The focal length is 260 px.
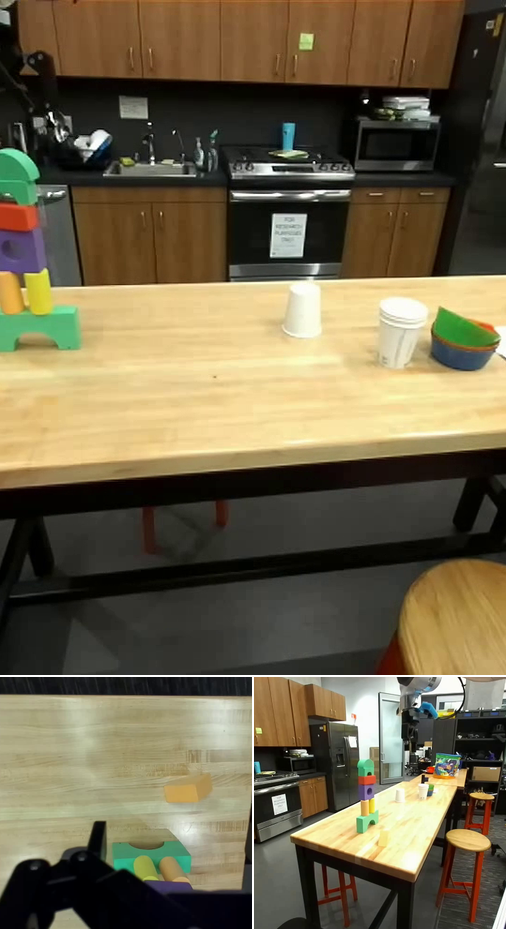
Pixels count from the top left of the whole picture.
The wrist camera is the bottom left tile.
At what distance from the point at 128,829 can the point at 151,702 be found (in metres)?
0.268

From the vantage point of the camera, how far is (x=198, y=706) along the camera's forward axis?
0.518 metres

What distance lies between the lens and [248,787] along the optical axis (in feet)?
1.831

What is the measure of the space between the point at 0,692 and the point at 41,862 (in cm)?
149.2

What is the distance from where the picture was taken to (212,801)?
1.860 ft

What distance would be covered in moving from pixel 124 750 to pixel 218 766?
205 millimetres

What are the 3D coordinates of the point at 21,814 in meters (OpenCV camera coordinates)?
(-0.218, 0.023, 0.539)

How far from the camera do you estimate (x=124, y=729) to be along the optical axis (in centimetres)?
51.7

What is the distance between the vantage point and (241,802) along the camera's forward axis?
0.569 metres

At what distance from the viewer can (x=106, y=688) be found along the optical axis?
136.8cm

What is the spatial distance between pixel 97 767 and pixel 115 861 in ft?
0.639

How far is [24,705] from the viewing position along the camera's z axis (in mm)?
487

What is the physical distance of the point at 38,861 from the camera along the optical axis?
0.352 feet

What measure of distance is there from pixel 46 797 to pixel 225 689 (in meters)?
1.311

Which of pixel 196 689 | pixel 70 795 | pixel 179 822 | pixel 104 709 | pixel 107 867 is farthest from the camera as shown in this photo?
pixel 196 689

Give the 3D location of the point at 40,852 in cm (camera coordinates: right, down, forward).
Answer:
(-18.7, 10.9, 56.7)

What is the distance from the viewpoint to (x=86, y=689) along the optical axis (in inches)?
53.59

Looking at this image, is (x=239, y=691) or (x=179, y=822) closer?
(x=179, y=822)

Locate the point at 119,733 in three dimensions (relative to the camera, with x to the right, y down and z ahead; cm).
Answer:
(-1.4, -14.1, 51.8)

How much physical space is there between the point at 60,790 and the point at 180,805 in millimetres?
260

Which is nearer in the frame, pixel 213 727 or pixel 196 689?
pixel 213 727

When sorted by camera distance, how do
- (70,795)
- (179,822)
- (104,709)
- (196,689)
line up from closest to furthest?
(104,709) → (70,795) → (179,822) → (196,689)

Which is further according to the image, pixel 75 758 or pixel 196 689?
pixel 196 689
